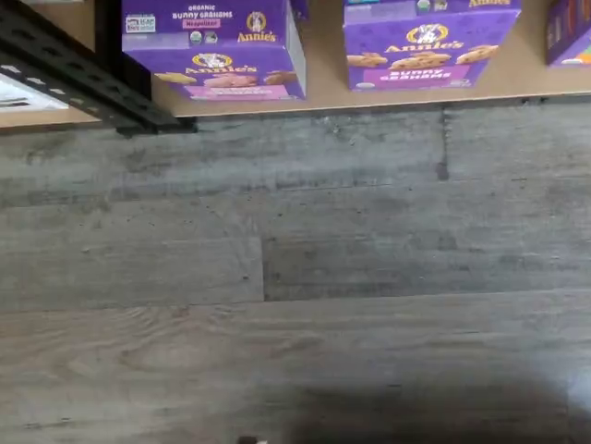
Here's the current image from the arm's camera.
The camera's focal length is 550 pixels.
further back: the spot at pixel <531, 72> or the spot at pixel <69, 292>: The spot at pixel <69, 292>
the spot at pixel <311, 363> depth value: 27.9 in
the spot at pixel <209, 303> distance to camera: 28.6 in
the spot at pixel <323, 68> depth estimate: 25.5 in
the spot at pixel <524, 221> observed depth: 27.0 in
